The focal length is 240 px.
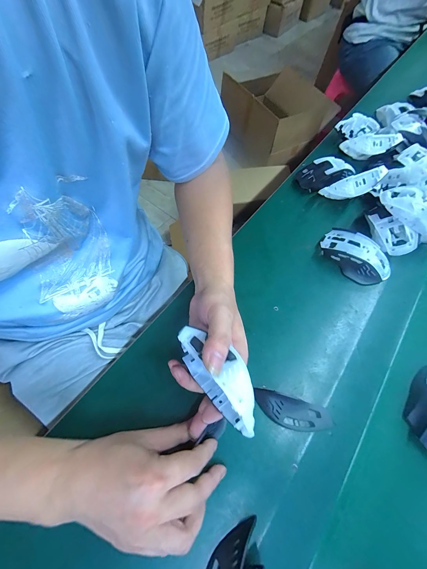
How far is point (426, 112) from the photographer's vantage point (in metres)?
0.53

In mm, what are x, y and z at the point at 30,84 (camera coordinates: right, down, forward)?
(-130, -142, 172)

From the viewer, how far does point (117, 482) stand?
0.21m

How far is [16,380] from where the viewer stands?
36.4 cm

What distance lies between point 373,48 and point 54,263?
64.24 inches

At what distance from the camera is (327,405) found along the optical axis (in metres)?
0.31

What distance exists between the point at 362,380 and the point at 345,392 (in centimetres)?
3.0

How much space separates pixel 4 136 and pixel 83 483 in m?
0.29

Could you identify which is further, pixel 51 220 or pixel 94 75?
pixel 51 220

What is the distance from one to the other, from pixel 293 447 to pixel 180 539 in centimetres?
14.8

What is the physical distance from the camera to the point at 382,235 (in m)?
0.40

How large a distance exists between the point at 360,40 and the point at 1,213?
1675 millimetres

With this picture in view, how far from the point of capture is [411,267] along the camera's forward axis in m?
0.42

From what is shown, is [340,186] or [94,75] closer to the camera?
[94,75]

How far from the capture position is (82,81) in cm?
19.1

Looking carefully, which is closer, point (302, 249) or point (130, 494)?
point (130, 494)

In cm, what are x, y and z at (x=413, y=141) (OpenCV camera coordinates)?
(41.3, -29.5, 49.9)

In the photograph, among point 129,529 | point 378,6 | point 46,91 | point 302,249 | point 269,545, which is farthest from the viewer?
point 378,6

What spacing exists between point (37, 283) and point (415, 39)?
1738 millimetres

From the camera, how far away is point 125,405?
294 millimetres

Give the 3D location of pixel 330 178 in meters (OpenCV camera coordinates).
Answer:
(0.218, -0.198, 0.453)

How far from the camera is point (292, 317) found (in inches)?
14.39

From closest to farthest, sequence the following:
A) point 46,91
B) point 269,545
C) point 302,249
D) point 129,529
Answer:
point 46,91
point 129,529
point 269,545
point 302,249
